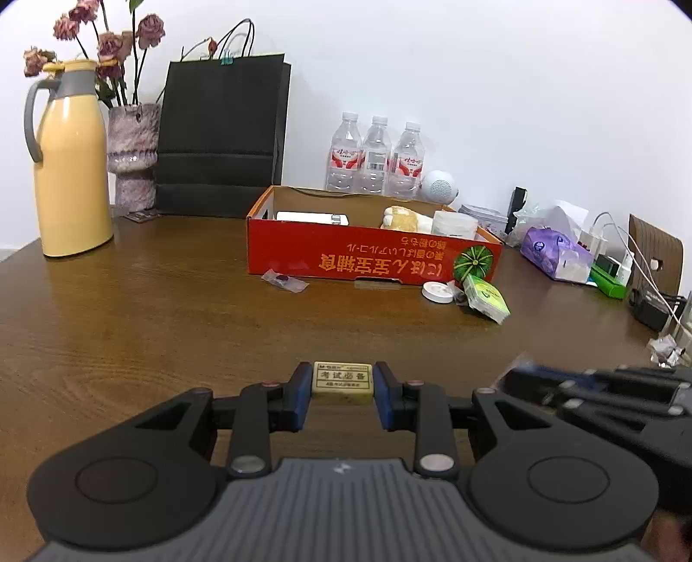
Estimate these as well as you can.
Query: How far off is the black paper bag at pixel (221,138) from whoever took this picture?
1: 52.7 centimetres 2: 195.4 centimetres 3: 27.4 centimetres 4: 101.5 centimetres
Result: 1
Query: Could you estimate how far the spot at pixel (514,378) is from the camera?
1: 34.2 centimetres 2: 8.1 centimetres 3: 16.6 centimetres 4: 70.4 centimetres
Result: 3
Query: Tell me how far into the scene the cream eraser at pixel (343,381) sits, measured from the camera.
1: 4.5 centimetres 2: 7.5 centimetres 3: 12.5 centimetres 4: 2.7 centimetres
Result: 3
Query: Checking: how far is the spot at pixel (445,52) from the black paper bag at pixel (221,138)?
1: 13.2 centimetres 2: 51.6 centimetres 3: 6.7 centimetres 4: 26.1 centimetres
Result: 2
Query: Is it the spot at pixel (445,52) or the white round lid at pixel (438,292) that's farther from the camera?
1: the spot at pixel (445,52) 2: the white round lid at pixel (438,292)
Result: 1
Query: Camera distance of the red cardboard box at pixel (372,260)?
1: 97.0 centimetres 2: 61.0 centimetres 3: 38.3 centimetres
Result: 3
